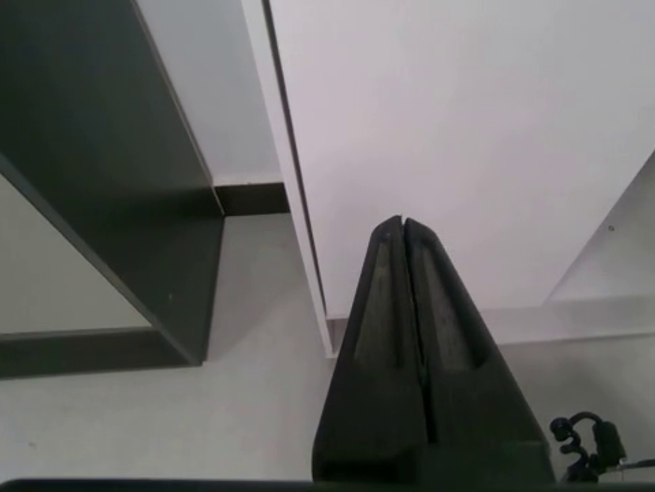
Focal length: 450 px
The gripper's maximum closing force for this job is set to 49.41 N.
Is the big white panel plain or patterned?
Plain, no pattern
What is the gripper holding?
Nothing
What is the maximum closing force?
49.41 N
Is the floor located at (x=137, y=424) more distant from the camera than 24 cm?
Yep
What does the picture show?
A black gripper with its jaws closed points toward a large white panel above a pale grey floor, with a dark grey furniture-like frame on the left and a small black object with a cable at the lower right.
